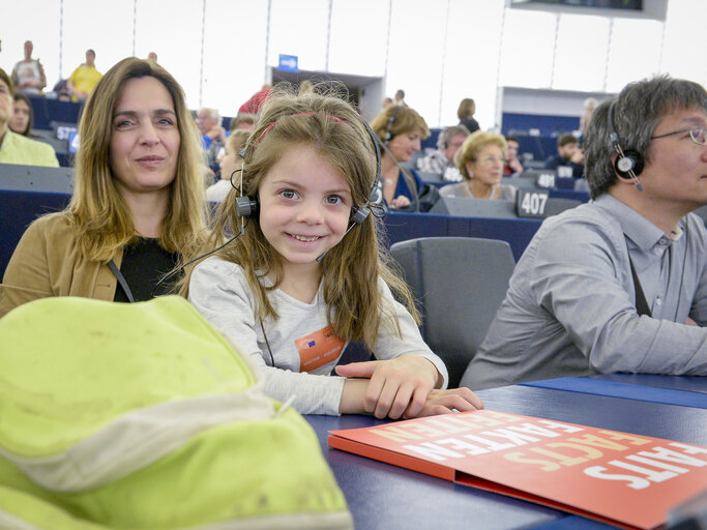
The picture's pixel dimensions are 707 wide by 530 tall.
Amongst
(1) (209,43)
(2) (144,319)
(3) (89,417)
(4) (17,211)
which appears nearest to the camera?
(3) (89,417)

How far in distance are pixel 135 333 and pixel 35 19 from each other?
14.5 meters

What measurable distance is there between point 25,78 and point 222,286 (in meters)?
11.2

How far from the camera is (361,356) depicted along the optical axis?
1.92 m

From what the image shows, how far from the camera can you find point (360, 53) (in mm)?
15623

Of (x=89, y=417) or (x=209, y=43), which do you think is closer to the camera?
(x=89, y=417)

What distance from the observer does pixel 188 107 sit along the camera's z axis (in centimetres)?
198

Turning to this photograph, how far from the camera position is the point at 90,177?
70.9 inches

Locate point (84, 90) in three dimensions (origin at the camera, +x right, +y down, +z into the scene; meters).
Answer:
(-4.24, -2.75, 10.89)

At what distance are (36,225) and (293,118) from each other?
33.6 inches

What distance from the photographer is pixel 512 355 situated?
1.84 meters

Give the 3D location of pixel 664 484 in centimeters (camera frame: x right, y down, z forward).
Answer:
(29, 20, 65)

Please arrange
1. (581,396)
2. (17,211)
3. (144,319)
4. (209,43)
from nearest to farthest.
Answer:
(144,319) < (581,396) < (17,211) < (209,43)

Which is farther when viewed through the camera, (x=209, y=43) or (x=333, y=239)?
(x=209, y=43)

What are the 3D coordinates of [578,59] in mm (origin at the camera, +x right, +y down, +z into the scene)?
(5351, -4898, 16701)

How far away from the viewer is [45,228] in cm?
177

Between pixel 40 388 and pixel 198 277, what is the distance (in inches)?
33.9

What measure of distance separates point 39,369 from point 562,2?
1371 cm

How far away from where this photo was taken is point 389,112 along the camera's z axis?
16.7 ft

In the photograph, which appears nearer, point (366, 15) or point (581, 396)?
point (581, 396)

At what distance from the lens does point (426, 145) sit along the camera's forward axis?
43.4 ft

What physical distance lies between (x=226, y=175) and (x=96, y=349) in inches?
144

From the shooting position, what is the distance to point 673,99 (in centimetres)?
182
